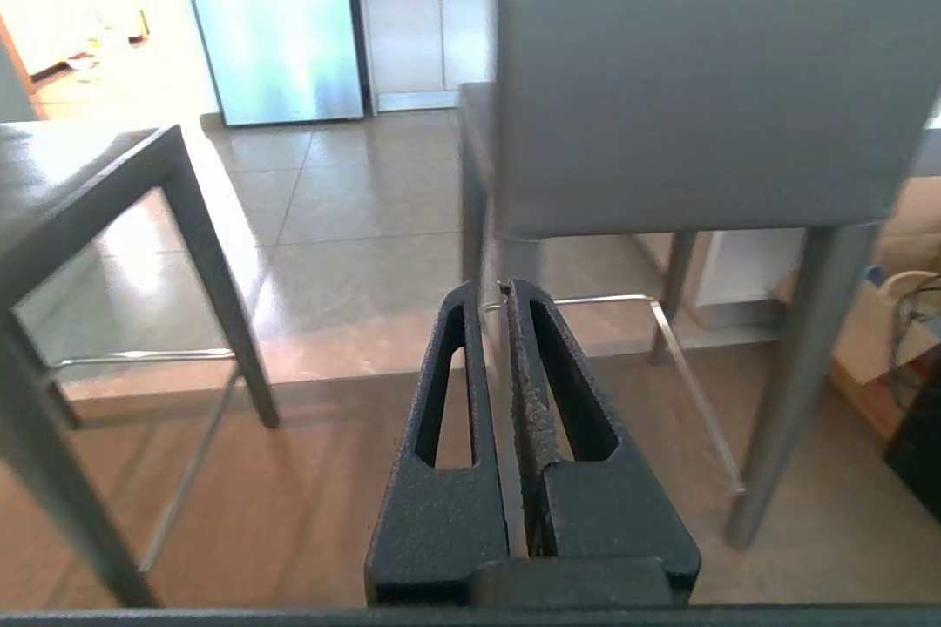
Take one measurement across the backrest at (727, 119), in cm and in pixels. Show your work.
Physical span ≈ 36.0 cm
Edge pixels: (495, 119), (926, 119)
Span in pixels = 926 - 495 = 431 px
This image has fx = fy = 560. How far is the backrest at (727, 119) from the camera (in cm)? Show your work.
Distance = focal length * physical span / span in pixels = 560 * 36.0 / 431 = 46.8 cm
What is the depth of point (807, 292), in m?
0.58
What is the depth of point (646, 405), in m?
1.05
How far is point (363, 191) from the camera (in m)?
1.88
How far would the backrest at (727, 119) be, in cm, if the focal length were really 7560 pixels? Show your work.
Distance = focal length * physical span / span in pixels = 7560 * 36.0 / 431 = 631.5 cm
